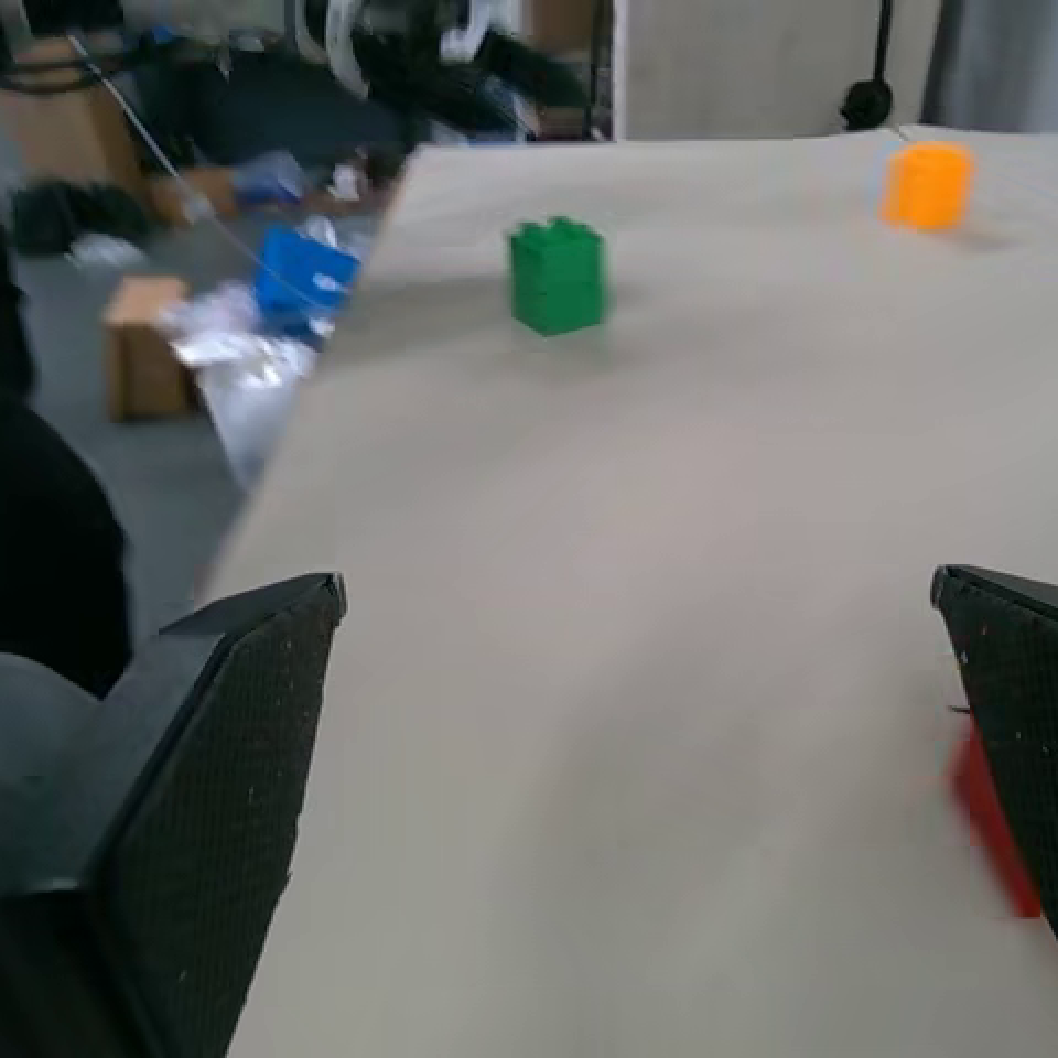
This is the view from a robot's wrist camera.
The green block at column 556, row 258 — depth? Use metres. 0.358
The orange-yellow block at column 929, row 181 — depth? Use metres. 0.498
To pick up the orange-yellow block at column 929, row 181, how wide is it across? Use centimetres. 4.7
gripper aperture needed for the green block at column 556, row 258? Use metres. 0.039
